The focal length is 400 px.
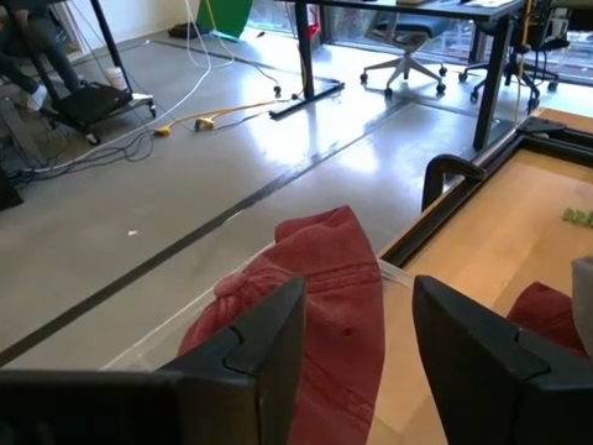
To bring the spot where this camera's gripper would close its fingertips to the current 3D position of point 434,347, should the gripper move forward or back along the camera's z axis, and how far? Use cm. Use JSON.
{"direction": "back", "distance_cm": 1.9}

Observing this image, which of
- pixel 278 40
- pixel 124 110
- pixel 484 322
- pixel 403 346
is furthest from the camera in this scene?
pixel 278 40

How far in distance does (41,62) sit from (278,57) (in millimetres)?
1955

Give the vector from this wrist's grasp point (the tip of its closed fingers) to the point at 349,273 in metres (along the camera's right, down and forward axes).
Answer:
(0.014, 0.008, 0.112)

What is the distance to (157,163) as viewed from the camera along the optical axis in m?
2.577

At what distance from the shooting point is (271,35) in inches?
177.09

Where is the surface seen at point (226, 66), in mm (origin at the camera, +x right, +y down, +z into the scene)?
(-674, -1518, 3930)

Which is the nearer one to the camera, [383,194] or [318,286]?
[318,286]

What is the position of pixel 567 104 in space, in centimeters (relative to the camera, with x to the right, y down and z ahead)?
(183.9, -80.1, 261.0)

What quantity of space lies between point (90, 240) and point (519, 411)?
2.225 meters

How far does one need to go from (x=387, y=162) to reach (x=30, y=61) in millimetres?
2905

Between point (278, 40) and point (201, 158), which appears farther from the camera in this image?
point (278, 40)

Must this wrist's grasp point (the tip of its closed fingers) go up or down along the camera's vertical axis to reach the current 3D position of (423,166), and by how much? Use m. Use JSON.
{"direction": "up", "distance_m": 0.339}

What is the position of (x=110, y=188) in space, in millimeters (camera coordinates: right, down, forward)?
(-1085, -198, 2390)

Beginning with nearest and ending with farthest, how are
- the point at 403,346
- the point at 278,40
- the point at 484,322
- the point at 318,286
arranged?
the point at 484,322 → the point at 318,286 → the point at 403,346 → the point at 278,40

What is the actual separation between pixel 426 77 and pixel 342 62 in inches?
32.14

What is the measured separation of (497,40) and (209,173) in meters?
1.670

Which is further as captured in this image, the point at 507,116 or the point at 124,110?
the point at 124,110

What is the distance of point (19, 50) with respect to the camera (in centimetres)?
305.9

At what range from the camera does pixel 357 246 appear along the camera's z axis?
0.229 meters

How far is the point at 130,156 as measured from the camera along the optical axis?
2.688m

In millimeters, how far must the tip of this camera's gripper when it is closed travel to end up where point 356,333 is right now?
111

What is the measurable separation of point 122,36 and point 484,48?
12.013 feet

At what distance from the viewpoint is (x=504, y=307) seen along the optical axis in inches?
15.44

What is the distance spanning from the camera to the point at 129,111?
3272 millimetres

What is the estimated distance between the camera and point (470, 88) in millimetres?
3015

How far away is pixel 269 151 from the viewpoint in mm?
2551
